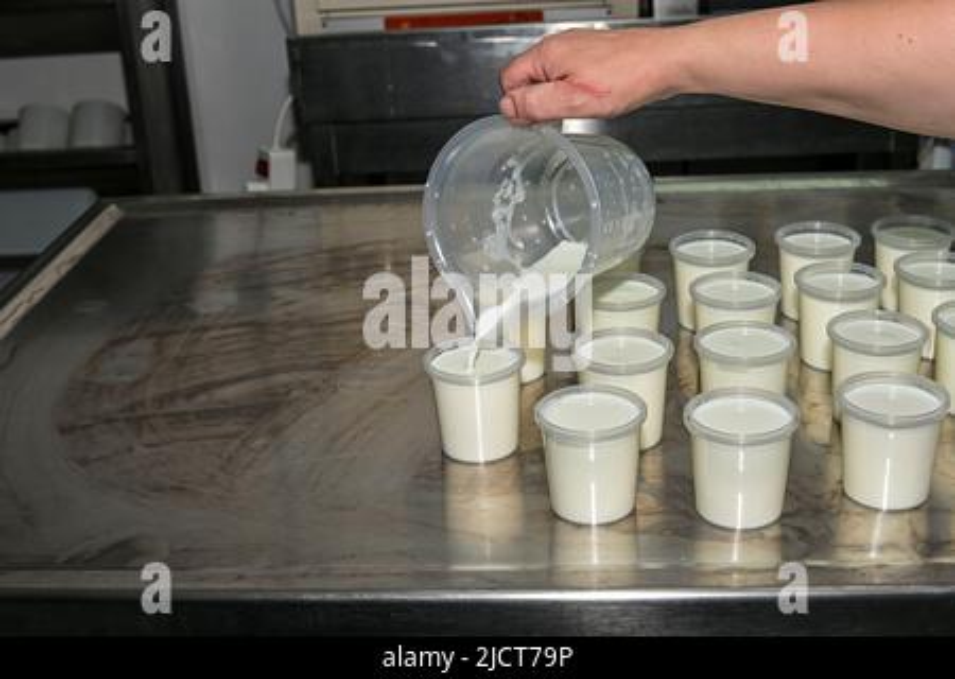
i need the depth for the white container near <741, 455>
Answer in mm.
The depth is 1413 mm.
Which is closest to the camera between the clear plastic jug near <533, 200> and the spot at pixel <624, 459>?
Pretty sure it's the spot at pixel <624, 459>.
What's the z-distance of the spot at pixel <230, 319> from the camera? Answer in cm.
About 183.4 cm from the camera.
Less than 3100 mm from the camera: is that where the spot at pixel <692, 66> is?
Yes
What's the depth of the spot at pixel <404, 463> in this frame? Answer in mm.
Close to 1541 mm.
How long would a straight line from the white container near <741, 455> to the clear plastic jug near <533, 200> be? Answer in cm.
My estimate is 37.2 cm.
